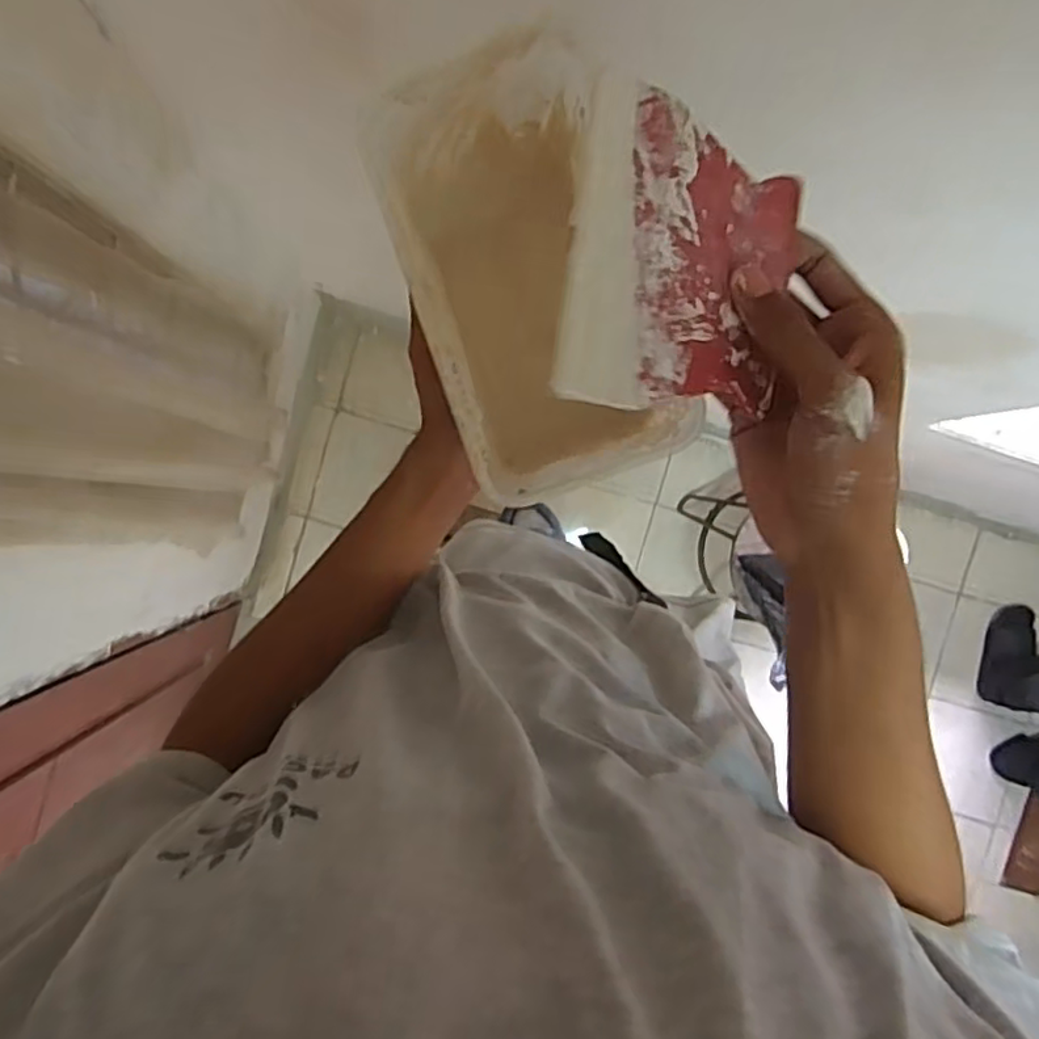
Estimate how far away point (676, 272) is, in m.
0.31
